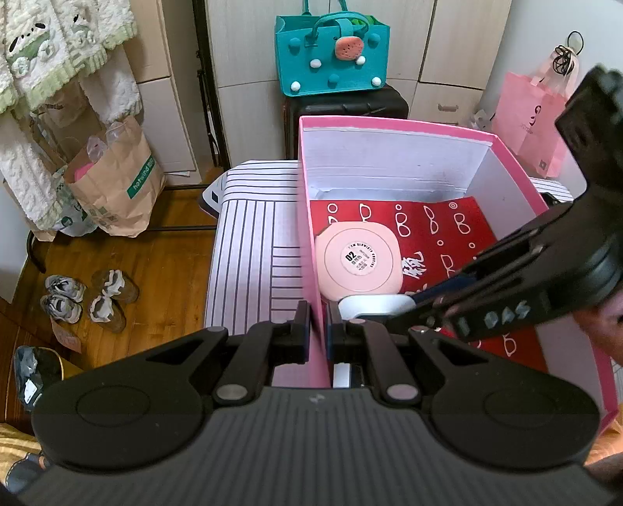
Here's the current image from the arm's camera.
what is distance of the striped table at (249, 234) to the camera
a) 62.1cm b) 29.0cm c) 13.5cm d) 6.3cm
b
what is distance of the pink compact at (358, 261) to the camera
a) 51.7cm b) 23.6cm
b
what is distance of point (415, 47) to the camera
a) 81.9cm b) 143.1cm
a
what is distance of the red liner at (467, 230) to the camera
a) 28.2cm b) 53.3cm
a
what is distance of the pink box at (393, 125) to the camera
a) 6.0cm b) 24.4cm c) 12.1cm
b
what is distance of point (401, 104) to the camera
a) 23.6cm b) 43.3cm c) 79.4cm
c
